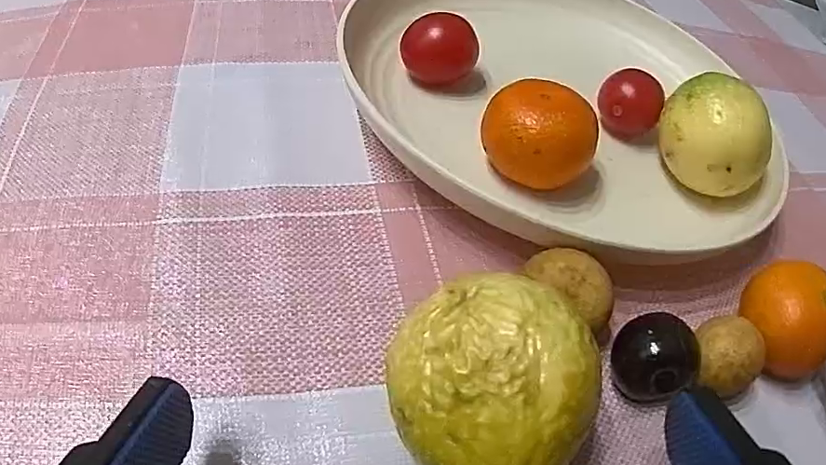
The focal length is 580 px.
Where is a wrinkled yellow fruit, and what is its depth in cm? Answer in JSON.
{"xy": [494, 385], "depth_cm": 10.2}
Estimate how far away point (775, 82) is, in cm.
32.6
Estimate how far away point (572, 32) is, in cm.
28.3
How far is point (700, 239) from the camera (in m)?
0.20
